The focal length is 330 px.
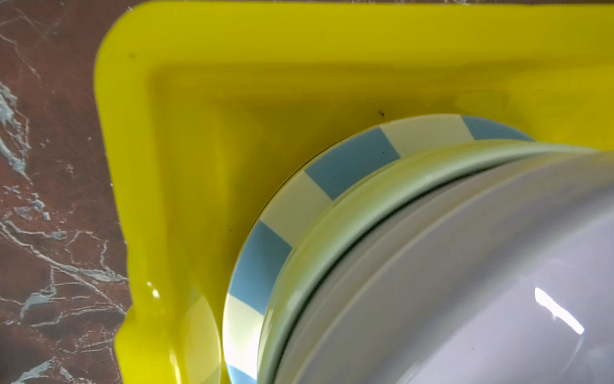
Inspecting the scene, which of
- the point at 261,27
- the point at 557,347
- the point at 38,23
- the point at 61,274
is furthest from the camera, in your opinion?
the point at 61,274

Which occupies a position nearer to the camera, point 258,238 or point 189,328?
point 189,328

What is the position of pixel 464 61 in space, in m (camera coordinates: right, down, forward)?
(0.040, -0.031, 0.091)

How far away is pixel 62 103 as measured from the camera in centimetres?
16.4

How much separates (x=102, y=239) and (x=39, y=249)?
0.117 feet

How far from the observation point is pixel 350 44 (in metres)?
0.086

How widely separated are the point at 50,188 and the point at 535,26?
215 millimetres

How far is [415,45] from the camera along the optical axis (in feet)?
0.287

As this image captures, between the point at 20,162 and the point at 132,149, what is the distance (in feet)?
0.444

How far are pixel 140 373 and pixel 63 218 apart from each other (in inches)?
4.83

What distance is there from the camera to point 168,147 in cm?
8.9

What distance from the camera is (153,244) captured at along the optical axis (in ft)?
0.286

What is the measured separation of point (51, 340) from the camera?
0.186 m

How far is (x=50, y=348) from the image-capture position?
0.613ft

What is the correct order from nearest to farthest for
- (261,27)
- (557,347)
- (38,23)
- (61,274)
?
(261,27)
(557,347)
(38,23)
(61,274)

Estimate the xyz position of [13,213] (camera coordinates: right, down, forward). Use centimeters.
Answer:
(-16.1, 1.1, 17.0)

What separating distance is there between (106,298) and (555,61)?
22.9 centimetres

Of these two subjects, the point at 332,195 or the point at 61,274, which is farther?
the point at 61,274

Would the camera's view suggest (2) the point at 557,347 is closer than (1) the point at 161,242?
No

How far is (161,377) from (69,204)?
0.126 metres

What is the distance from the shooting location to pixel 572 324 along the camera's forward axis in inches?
4.41

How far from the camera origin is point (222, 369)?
0.164 metres

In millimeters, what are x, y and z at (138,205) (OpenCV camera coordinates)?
(-45, 4, 85)
